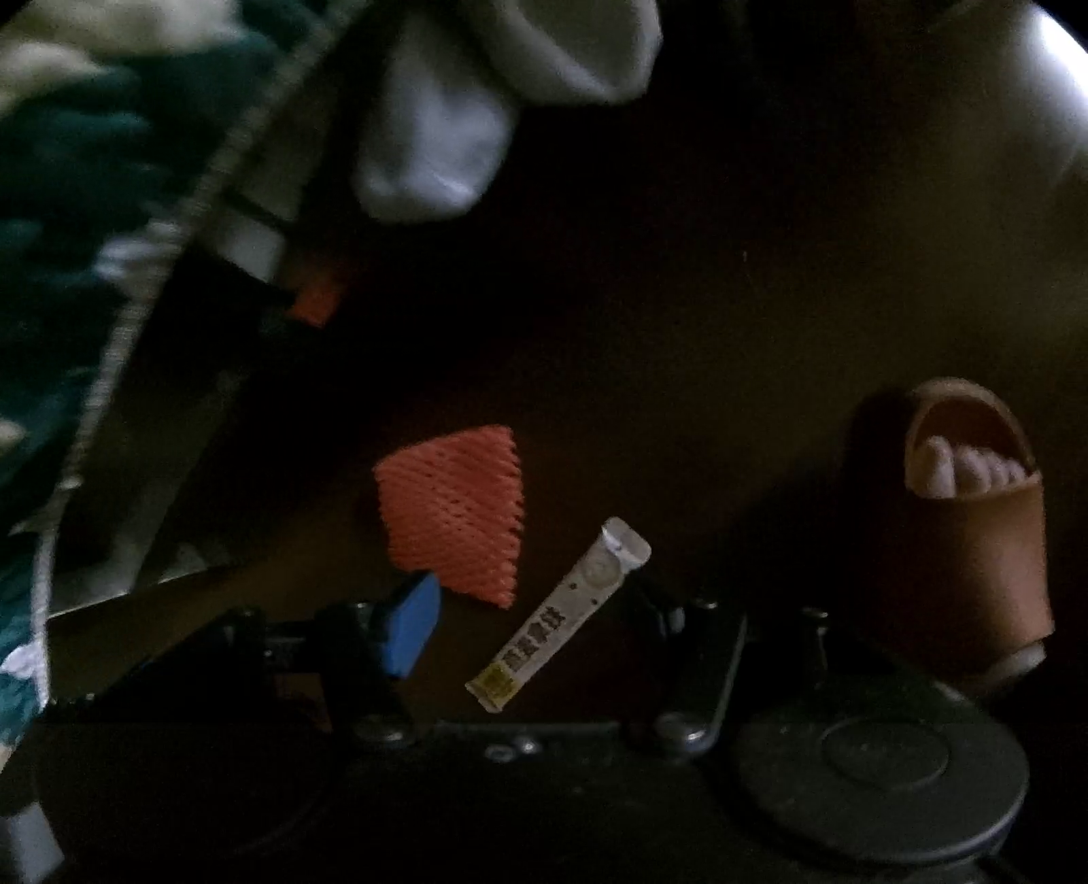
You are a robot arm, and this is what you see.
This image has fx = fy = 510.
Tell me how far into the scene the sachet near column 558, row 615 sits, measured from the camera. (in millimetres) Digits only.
266
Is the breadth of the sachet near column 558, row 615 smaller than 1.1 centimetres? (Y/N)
N.
